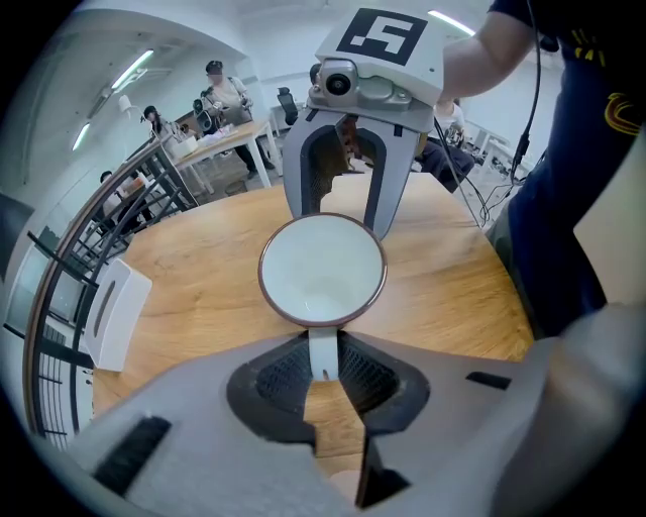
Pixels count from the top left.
> More than 20 cm between the camera and the cup seen at column 321, row 270?
no
> More than 7 cm between the camera and point column 289, row 151?
yes
> More than 20 cm between the camera and point column 421, row 132?
no
> More than 230 cm between the camera and point column 259, row 128?
no
> More than 31 cm between the camera and point column 227, row 347?
no
